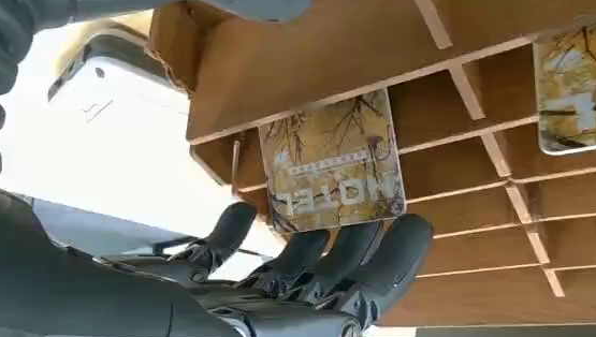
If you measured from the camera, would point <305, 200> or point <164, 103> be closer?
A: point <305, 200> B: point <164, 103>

A

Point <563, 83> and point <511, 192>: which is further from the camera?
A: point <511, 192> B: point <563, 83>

A

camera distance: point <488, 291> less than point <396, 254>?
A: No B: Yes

A

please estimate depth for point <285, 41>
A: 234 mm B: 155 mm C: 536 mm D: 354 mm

B

